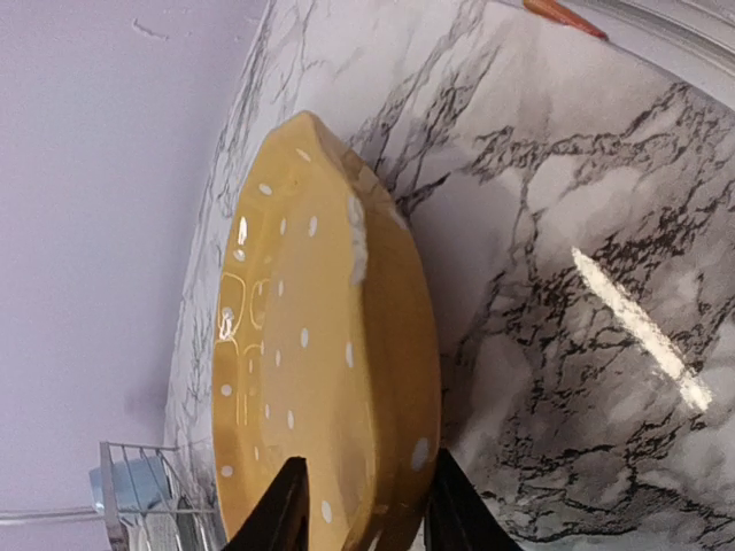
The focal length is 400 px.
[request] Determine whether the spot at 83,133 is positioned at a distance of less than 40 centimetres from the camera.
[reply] yep
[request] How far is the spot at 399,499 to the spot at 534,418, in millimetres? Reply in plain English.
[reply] As the crow flies, the spot at 399,499 to the spot at 534,418 is 45 millimetres.
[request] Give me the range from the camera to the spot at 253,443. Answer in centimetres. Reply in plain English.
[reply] Relative to the camera, the spot at 253,443 sits at a depth of 20.3 centimetres.
